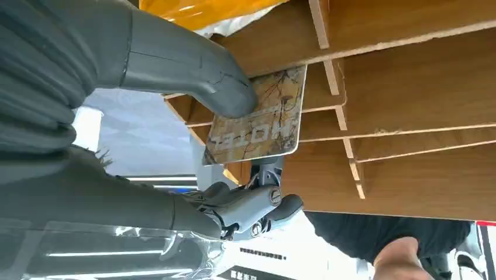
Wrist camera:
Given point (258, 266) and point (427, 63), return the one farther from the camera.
point (258, 266)
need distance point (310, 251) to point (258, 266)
50.7in
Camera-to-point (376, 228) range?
29.0in
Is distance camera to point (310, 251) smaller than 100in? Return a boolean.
false
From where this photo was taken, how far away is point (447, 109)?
5.3in
